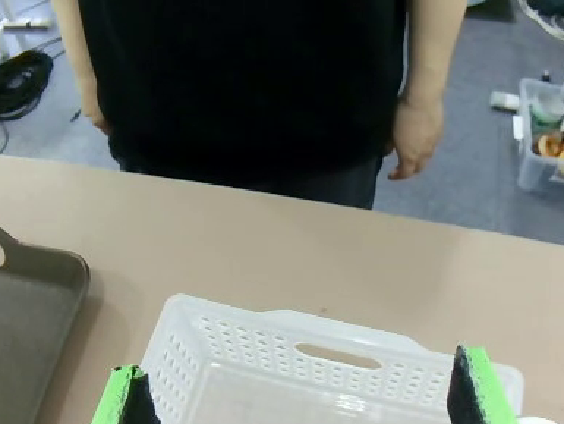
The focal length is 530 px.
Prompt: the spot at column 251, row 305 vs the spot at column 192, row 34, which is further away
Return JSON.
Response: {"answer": "spot at column 192, row 34"}

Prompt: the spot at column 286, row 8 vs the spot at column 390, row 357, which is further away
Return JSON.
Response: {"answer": "spot at column 286, row 8"}

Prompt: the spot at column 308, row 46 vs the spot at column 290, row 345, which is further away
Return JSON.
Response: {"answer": "spot at column 308, row 46"}

